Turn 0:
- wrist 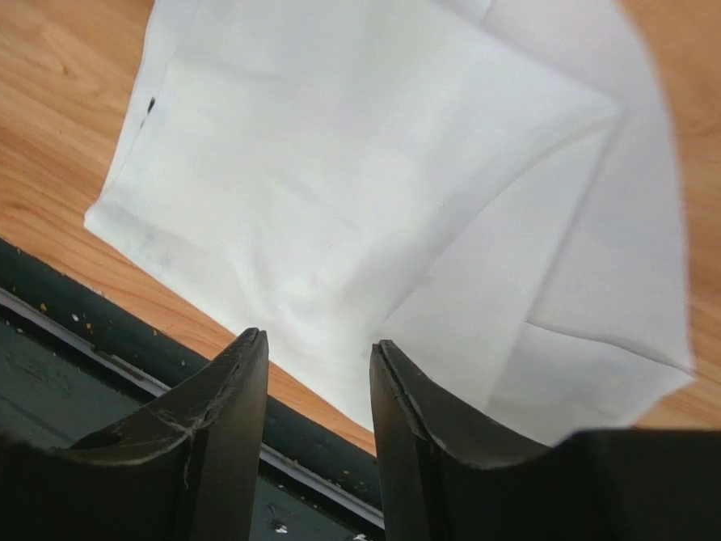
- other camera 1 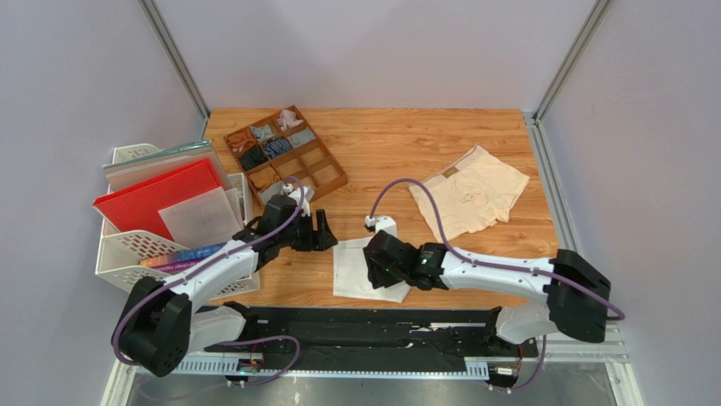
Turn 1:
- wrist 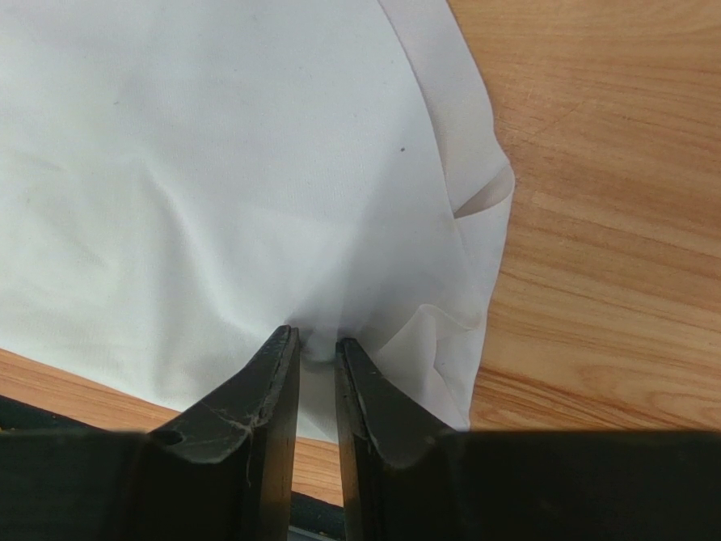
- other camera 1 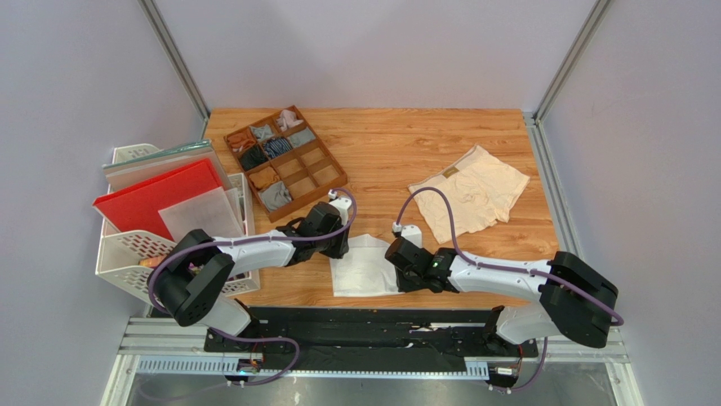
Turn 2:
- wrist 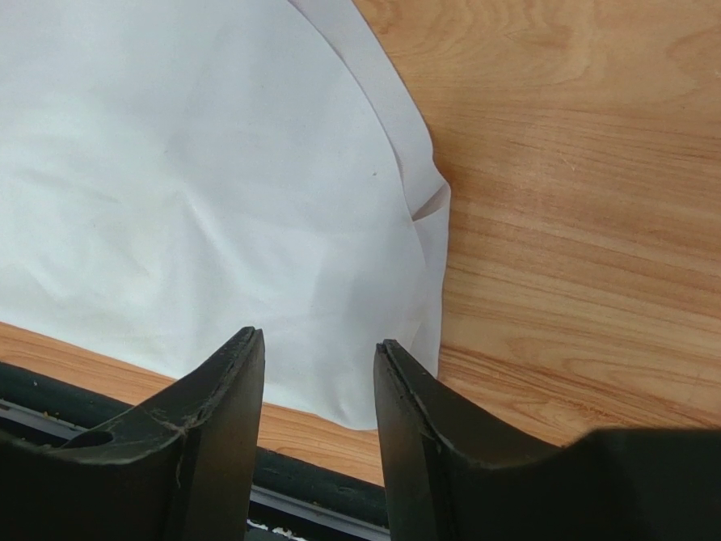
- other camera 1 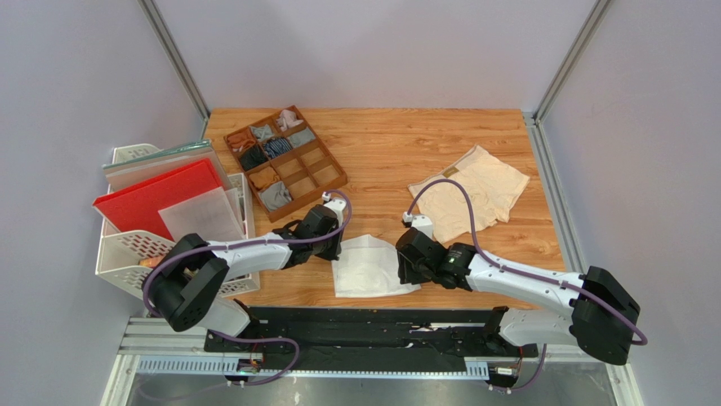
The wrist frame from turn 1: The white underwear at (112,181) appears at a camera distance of 14 cm.
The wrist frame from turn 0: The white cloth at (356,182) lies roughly 7 cm from the fingertips.
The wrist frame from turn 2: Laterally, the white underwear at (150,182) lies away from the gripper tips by 6 cm to the left.
